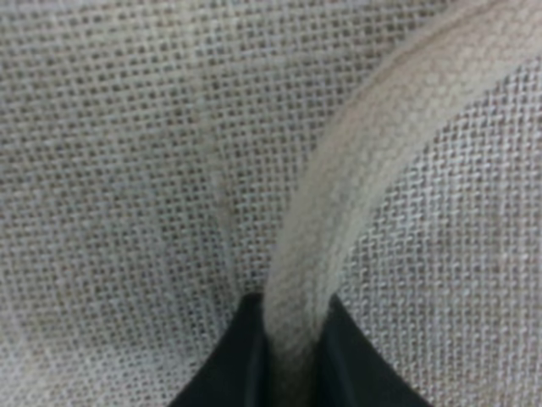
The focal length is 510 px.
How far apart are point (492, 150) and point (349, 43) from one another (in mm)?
36

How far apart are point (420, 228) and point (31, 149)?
79 mm

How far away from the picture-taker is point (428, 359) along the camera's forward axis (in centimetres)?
11.6

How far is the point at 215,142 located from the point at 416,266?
49 millimetres

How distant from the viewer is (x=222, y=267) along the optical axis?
0.366 ft

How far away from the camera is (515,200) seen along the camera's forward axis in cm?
10.7

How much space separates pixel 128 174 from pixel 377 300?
5.8 cm

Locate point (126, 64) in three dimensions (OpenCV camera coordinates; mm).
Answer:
(-27, -26, 99)

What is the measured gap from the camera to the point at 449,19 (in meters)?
0.10

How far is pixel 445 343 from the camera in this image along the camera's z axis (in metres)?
0.12

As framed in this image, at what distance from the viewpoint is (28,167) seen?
4.10 inches

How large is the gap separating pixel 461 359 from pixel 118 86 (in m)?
0.09

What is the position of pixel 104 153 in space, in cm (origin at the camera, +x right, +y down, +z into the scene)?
(-3.3, -0.9, 10.4)

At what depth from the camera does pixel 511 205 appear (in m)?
0.11

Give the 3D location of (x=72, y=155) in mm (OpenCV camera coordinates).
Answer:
(-39, -9, 104)

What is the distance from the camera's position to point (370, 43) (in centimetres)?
9.9

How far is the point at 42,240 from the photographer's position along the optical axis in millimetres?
109
